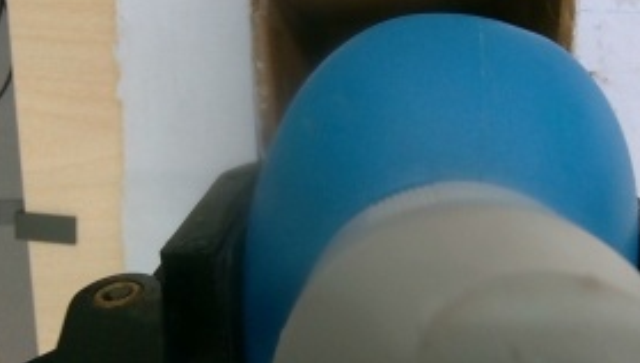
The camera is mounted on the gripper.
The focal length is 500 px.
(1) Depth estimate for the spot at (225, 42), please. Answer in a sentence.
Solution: That's 32.7 centimetres.
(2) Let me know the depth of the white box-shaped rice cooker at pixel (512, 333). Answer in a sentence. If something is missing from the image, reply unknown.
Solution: unknown
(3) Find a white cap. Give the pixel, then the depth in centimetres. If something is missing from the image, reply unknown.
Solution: (482, 329), 5.4 centimetres
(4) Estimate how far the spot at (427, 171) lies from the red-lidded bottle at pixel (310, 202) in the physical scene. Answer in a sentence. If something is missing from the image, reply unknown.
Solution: unknown
